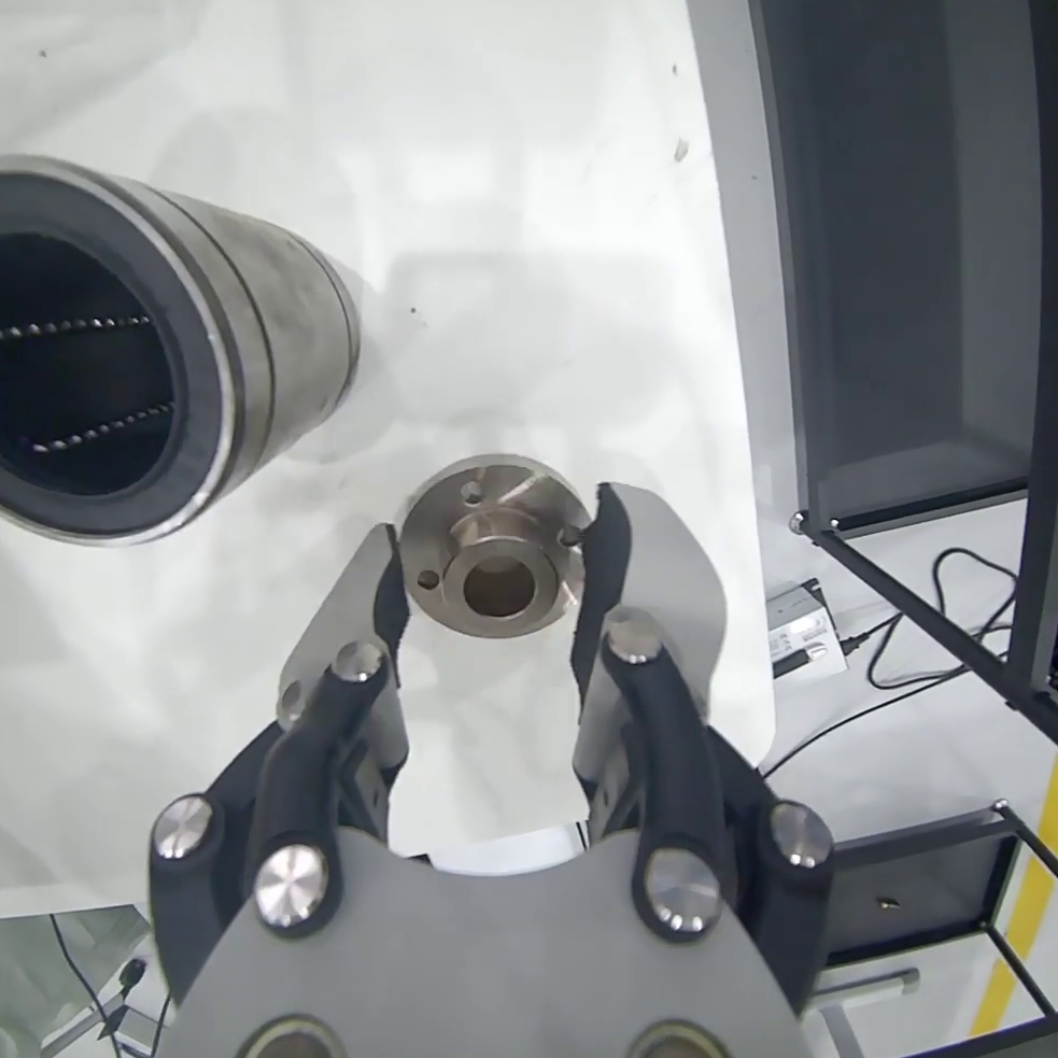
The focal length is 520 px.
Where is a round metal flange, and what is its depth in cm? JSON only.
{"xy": [489, 535], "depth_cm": 12.1}
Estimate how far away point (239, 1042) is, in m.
0.05
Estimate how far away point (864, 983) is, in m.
1.12
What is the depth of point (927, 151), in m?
0.56
